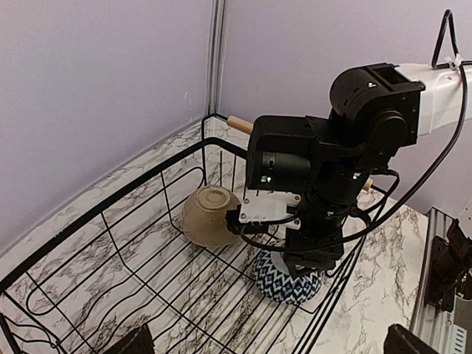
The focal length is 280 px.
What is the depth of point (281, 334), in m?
0.397
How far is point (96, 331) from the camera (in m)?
0.344
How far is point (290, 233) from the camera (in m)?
0.328
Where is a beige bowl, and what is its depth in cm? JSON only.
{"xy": [206, 205], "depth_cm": 44.9}
